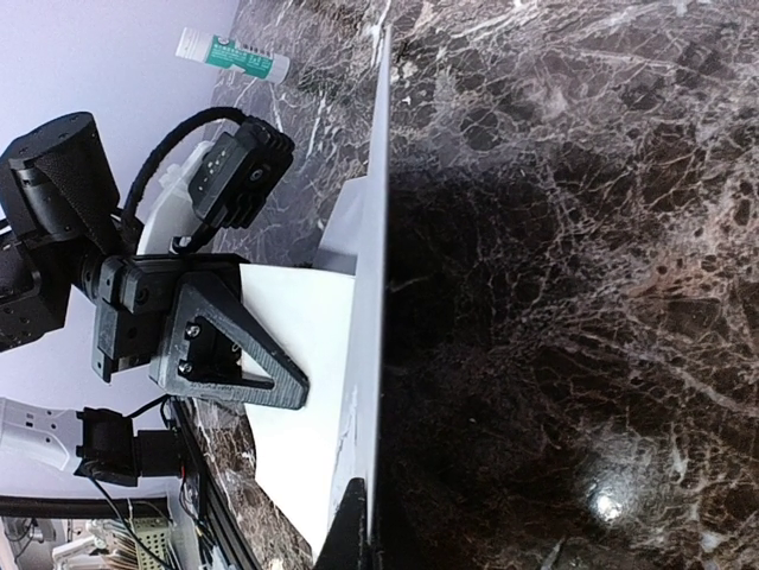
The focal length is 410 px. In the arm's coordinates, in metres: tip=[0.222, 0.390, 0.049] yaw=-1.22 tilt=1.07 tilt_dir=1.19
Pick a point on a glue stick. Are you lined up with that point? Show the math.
Glue stick: pixel (198, 46)
Going straight down, the gripper lands at: (472, 464)
Error right in the picture ≈ -0.160 m
Error up in the picture ≈ 0.250 m
Picture right, in the arm's axes = (cos(yaw), sin(yaw)) = (cos(-1.22), sin(-1.22)) = (0.344, -0.939)
Picture up, in the arm's axes = (-sin(yaw), cos(yaw)) = (0.939, 0.344)
Move = error right × picture right + error up × picture up = -0.160 × (0.344, -0.939) + 0.250 × (0.939, 0.344) = (0.180, 0.236) m
Goal = tip + move = (0.222, 0.390) + (0.180, 0.236) = (0.402, 0.626) m
Length of the move = √(0.180² + 0.236²) = 0.297 m
Lined up (within 0.02 m)? 0.297 ≥ 0.02, so no
